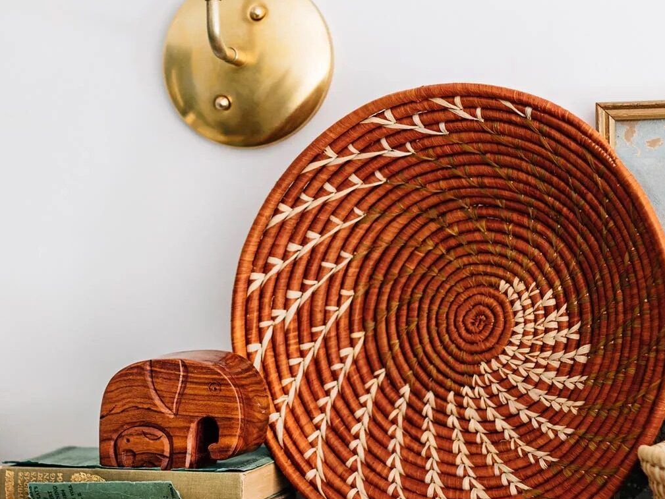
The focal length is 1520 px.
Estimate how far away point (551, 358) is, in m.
1.10
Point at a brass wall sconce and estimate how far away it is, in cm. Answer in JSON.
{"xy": [238, 23], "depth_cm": 120.1}
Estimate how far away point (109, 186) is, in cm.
124.1
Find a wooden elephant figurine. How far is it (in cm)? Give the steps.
Position in the image: (182, 412)
Edges: (99, 426), (266, 393)
Size in pixels = sqrt((266 - 99)^2 + (426 - 393)^2) = 170 px
Actual size ≈ 12.0 cm
Depth = focal length * actual size / size in pixels = 1520 * 12.0 / 170 = 107.3 cm
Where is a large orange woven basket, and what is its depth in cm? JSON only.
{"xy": [461, 320], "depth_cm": 112.1}
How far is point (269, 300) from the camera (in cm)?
115.3
